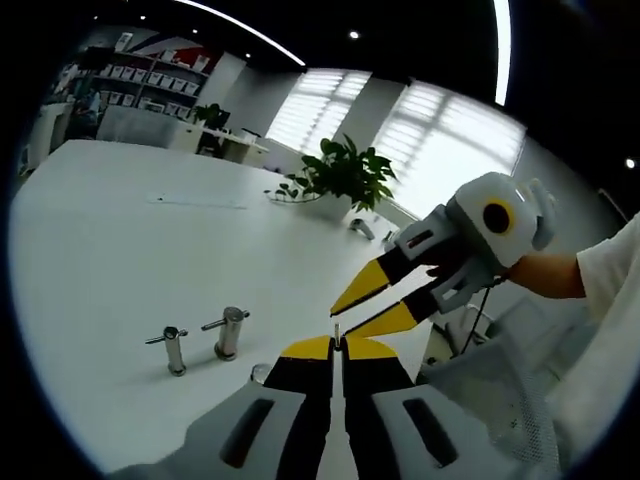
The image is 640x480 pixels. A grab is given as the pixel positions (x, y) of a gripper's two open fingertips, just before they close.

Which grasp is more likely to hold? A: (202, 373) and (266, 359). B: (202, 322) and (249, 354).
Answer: B

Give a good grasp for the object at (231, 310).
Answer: [[199, 329], [251, 339]]

